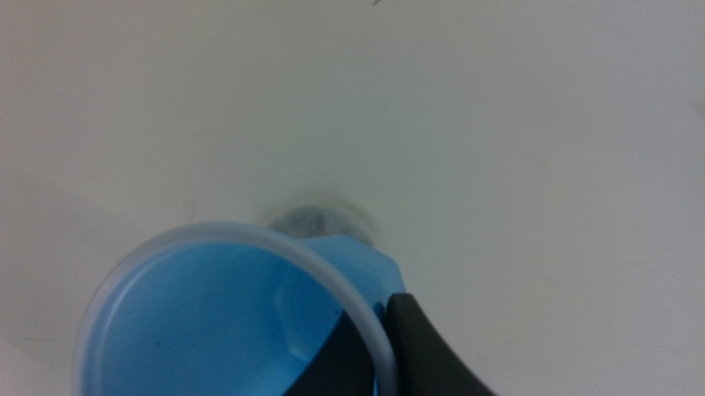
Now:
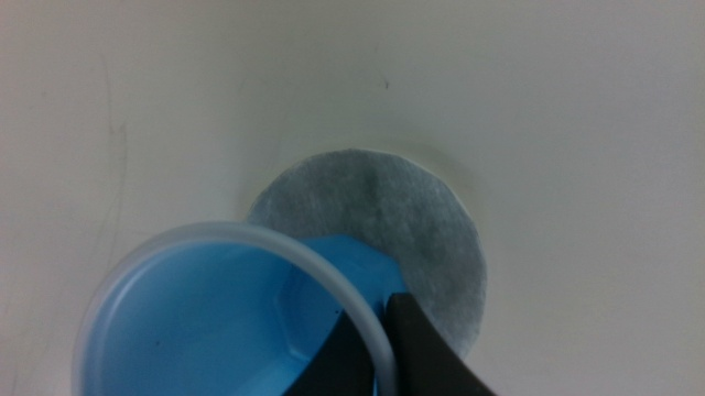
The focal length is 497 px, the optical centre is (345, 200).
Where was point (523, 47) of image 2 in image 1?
[392, 164]
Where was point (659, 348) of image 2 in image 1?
[467, 307]
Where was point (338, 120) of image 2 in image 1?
[307, 200]
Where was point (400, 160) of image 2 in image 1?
[336, 217]
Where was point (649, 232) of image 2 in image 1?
[456, 248]
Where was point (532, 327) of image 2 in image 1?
hidden
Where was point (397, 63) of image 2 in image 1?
[334, 172]
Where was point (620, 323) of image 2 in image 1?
[447, 295]
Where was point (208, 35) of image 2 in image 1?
[244, 162]
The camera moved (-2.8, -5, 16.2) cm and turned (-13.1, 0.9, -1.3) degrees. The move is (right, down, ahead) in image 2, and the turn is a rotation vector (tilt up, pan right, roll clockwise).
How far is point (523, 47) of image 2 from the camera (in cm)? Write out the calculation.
Match in image 1: (392, 164)
Lens distortion: small
With the camera's turn undone = (392, 164) rotated by (13.1, -0.9, 1.3) degrees = (388, 47)
Parallax in x = 388 − 523 = -135 px
Pixels from centre = 388 − 345 = 43 px
Depth = (focal length × move right − pixels from centre × move ahead) / parallax = (497 × (-2.8) − 43 × 16.2) / (-135) = (-1391.6 − 696.6) / (-135) = -2088.2 / (-135) = 15.5 cm
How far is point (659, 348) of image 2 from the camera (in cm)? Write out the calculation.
Match in image 1: (467, 307)
Lens distortion: small
With the camera's turn undone = (467, 307) rotated by (13.1, -0.9, 1.3) degrees = (455, 194)
Parallax in x = 455 − 659 = -204 px
Pixels from centre = 455 − 345 = 110 px
Depth = (focal length × move right − pixels from centre × move ahead) / parallax = (497 × (-2.8) − 110 × 16.2) / (-204) = (-1391.6 − 1782) / (-204) = -3173.6 / (-204) = 15.6 cm
